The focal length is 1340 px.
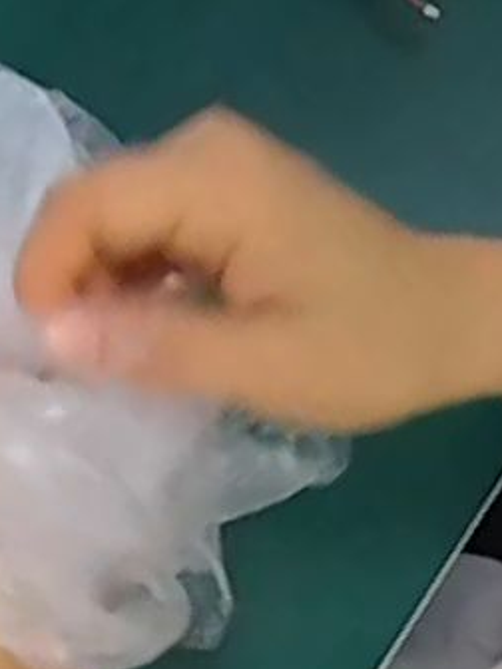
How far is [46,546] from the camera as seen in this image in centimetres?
26.7

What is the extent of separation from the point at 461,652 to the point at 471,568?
40 mm

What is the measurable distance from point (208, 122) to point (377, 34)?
0.232m

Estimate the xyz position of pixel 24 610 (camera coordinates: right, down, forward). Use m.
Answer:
(-0.045, 0.055, 0.265)

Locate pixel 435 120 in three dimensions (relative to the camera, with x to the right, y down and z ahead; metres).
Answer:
(0.071, -0.083, 0.520)

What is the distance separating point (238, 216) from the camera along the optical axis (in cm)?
28.1

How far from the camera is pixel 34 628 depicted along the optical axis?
26.6 centimetres

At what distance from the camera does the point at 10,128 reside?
324mm

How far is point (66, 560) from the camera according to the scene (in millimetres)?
268

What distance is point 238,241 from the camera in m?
0.281

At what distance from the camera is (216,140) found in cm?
29.1

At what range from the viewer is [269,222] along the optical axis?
0.285 metres

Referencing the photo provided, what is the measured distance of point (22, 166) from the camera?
322 mm

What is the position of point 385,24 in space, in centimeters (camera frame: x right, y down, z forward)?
(5.1, -11.7, 50.7)
